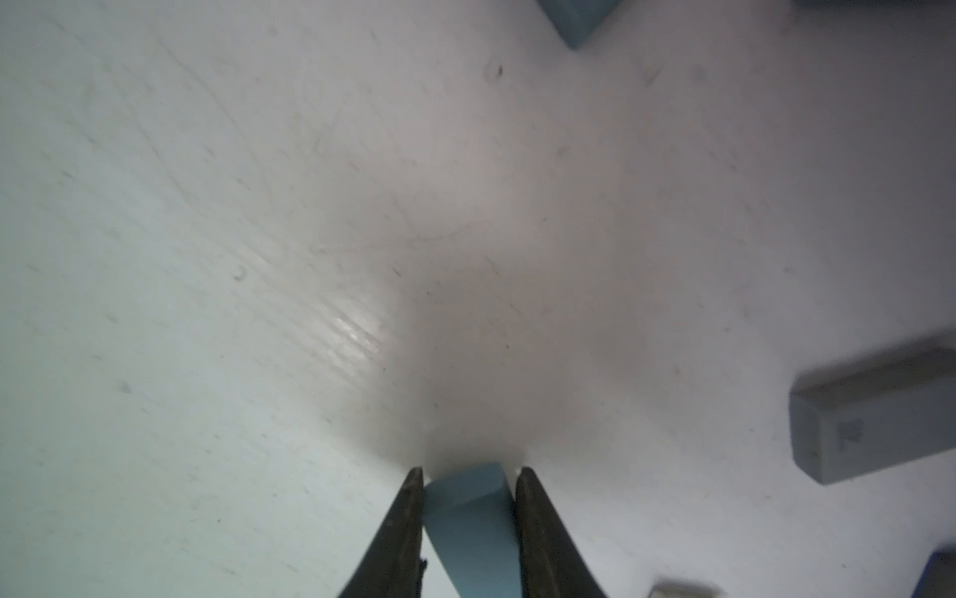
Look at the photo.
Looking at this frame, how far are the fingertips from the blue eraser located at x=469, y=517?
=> About 0.8 cm.
